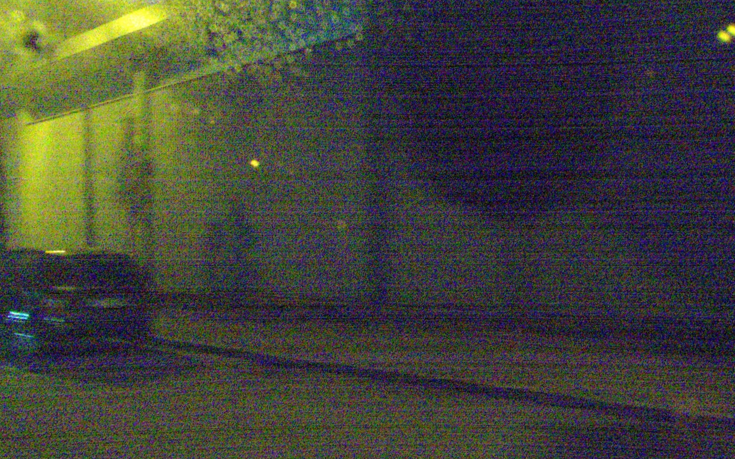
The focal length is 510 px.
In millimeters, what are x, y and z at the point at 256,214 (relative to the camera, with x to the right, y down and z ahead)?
(-2829, -373, 13597)

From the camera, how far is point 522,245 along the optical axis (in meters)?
7.96

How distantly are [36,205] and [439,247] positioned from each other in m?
17.3

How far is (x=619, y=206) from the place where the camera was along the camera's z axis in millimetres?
8328

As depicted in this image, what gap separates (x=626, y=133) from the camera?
8263 millimetres

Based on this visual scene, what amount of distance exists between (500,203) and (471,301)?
2.67 m

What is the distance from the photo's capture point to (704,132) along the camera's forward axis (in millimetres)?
7589

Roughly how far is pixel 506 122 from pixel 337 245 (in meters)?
5.94

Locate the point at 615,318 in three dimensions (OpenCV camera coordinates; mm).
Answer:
(4183, 1444, 8258)

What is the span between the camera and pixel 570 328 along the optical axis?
313 inches

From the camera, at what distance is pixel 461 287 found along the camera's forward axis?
33.0ft

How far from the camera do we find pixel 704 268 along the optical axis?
7552 millimetres

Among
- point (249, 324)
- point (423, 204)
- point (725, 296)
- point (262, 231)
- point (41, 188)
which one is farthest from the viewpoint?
point (41, 188)

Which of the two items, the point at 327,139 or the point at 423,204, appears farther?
the point at 327,139

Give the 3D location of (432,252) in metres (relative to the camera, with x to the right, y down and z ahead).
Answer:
(1.36, 0.45, 10.46)

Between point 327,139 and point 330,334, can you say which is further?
point 327,139

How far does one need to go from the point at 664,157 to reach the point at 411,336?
4.95m

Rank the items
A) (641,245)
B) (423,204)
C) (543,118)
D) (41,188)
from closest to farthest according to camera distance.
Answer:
(543,118) < (641,245) < (423,204) < (41,188)

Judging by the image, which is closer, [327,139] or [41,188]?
[327,139]

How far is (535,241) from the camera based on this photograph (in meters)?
9.17

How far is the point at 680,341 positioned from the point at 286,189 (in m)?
9.22

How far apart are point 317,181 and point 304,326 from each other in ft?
13.4

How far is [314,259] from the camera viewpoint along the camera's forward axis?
12.4 m
